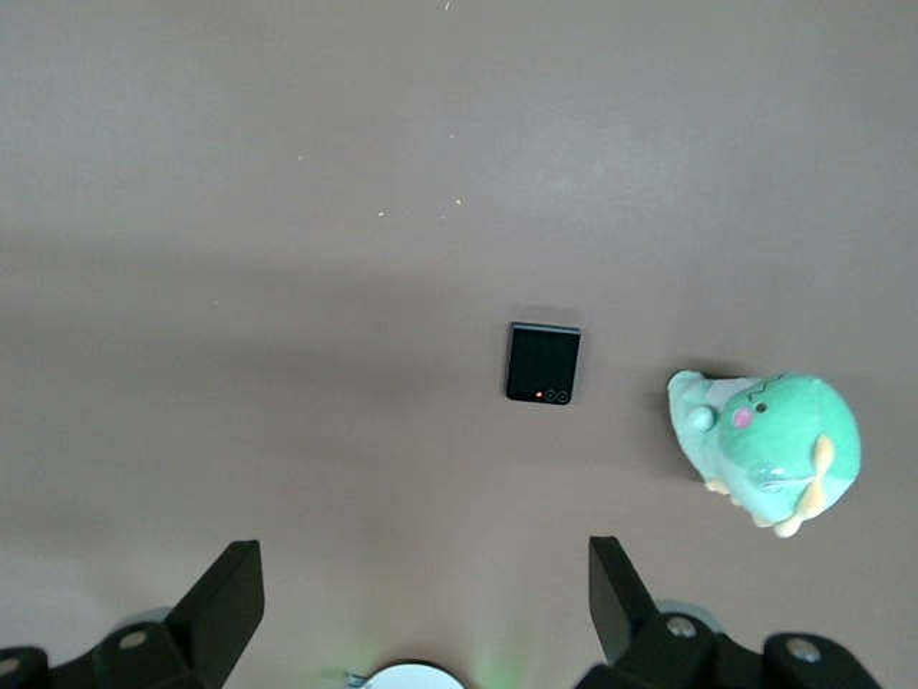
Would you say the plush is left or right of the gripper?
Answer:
Right, no doubt.
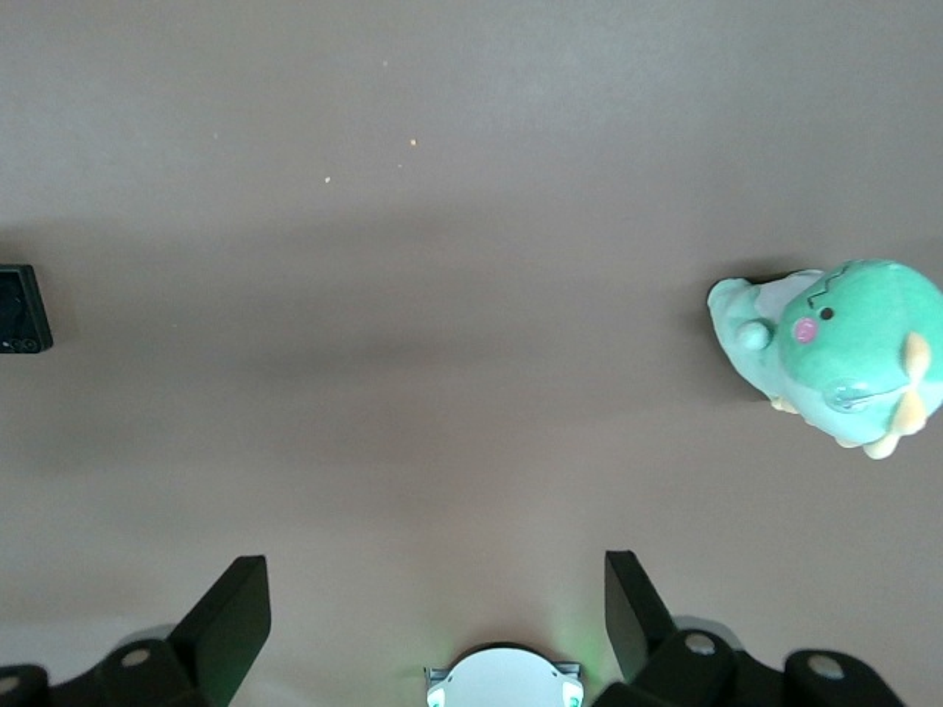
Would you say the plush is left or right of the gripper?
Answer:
Right, no doubt.
